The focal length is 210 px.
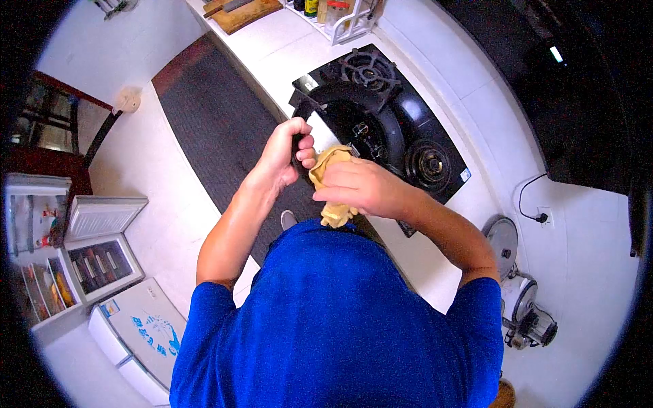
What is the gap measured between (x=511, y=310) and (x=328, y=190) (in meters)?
1.173

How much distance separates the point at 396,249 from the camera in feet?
2.485

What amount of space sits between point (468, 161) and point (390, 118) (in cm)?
43.4

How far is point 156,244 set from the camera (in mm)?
1482

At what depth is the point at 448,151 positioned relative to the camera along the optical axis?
0.743 metres

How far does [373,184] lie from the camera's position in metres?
0.276

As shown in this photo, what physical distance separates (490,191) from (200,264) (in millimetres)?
1117

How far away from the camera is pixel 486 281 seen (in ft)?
0.860

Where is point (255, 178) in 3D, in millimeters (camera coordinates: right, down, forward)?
(-103, -37, 294)

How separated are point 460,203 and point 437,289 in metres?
0.384

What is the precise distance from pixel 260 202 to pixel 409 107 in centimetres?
70.6

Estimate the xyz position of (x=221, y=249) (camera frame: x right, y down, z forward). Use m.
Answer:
(-0.172, 0.076, 0.309)

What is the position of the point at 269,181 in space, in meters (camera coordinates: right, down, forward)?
(-0.083, -0.033, 0.305)

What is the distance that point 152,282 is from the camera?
1.399 m

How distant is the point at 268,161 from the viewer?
0.955 feet

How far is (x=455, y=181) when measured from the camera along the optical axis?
0.755 m

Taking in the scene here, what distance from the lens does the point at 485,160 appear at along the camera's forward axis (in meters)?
0.702
